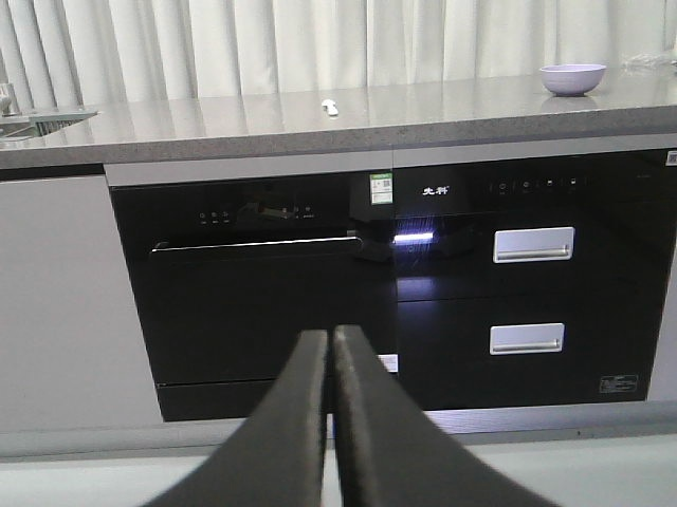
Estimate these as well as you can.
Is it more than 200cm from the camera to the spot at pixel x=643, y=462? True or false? false
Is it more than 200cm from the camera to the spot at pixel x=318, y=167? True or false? false
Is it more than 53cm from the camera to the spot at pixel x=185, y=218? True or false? true
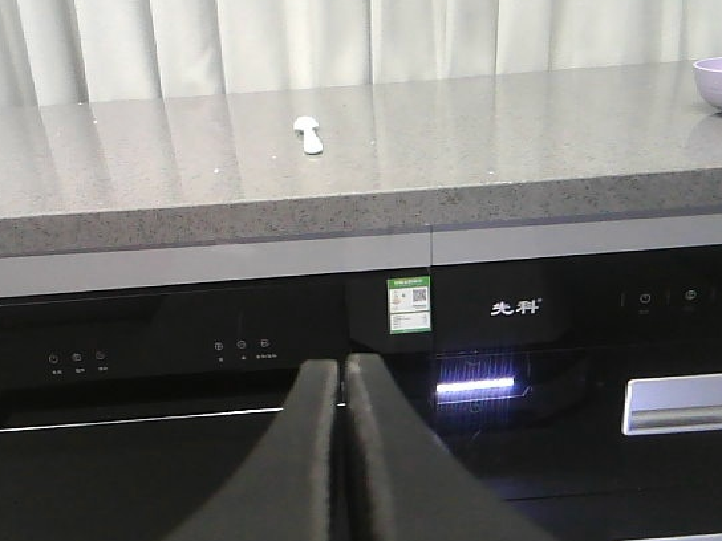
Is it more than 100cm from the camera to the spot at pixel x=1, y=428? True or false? false
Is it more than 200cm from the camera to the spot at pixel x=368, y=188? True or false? false
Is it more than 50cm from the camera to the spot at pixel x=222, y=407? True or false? true
